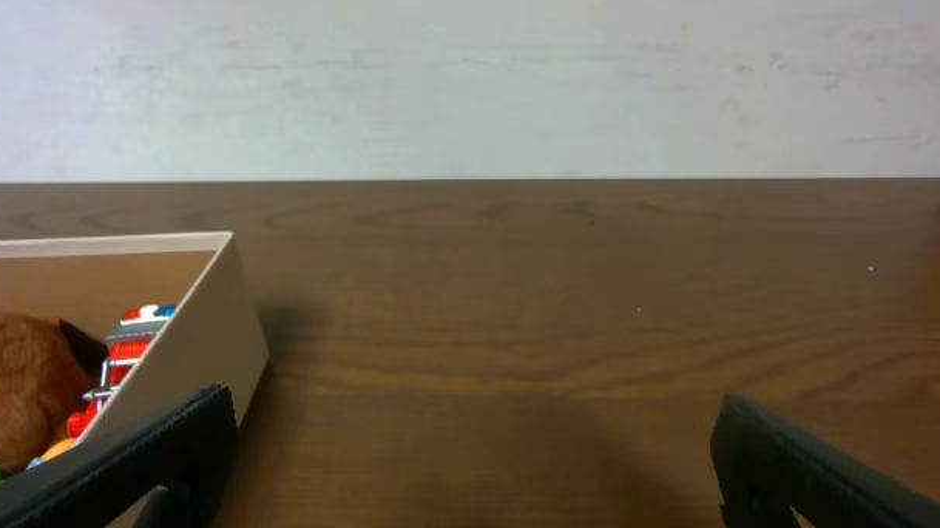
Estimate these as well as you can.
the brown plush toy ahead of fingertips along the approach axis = 13.0 cm
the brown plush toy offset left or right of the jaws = left: 22.3 cm
